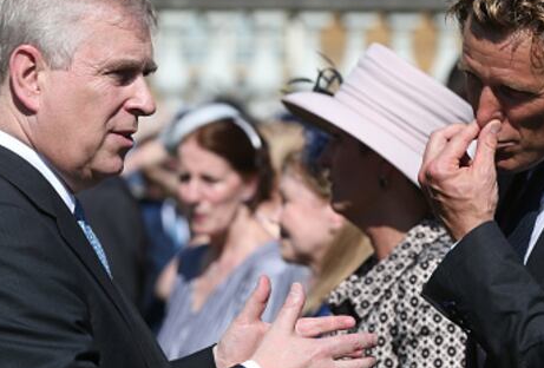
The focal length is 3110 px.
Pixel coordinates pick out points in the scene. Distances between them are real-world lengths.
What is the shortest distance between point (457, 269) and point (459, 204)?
0.18m

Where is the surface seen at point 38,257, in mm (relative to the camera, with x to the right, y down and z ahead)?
(-417, 132, 5555)

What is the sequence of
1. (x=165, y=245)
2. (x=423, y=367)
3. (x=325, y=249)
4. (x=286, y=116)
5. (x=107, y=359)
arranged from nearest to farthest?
(x=107, y=359)
(x=423, y=367)
(x=325, y=249)
(x=286, y=116)
(x=165, y=245)

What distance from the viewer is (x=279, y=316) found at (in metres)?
6.00

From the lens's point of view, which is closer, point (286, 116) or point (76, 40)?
point (76, 40)

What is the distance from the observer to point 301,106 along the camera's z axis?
26.7 feet

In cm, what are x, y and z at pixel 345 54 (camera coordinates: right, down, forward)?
(55, -97, 2326)

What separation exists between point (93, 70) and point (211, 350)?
3.19ft

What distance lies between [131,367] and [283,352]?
29 centimetres

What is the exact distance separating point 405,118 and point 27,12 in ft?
7.00

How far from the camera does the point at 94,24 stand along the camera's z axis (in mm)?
5901

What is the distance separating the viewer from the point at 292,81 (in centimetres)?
933

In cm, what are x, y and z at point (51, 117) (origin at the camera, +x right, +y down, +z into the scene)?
(-42, -13, 591)

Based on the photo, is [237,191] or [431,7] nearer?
[237,191]

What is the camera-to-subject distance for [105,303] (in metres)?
5.78

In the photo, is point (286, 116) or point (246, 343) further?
point (286, 116)

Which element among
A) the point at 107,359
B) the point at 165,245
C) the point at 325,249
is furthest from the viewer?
the point at 165,245

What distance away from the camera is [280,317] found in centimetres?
596

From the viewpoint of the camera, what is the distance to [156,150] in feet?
61.2

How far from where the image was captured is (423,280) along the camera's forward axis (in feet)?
25.0

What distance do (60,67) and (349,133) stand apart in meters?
2.20

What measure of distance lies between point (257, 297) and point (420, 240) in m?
1.56

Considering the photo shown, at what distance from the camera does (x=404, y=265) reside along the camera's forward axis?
781cm
